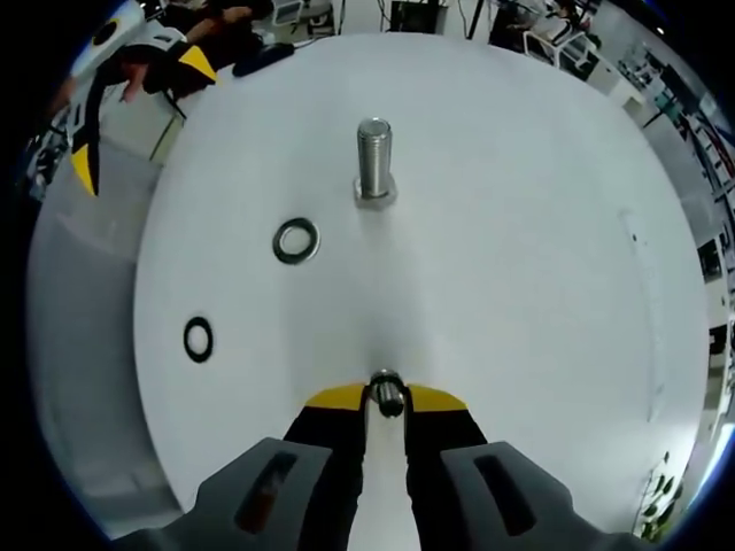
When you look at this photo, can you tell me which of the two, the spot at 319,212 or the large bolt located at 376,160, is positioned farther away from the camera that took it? the spot at 319,212
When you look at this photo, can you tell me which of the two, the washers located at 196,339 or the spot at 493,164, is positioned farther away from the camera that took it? the spot at 493,164
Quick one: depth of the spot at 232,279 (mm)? approximately 161 millimeters
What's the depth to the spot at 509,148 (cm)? approximately 19.7 centimeters
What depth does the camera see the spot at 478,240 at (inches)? approximately 6.7 inches
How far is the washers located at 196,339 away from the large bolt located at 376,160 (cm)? approximately 18.3 centimeters
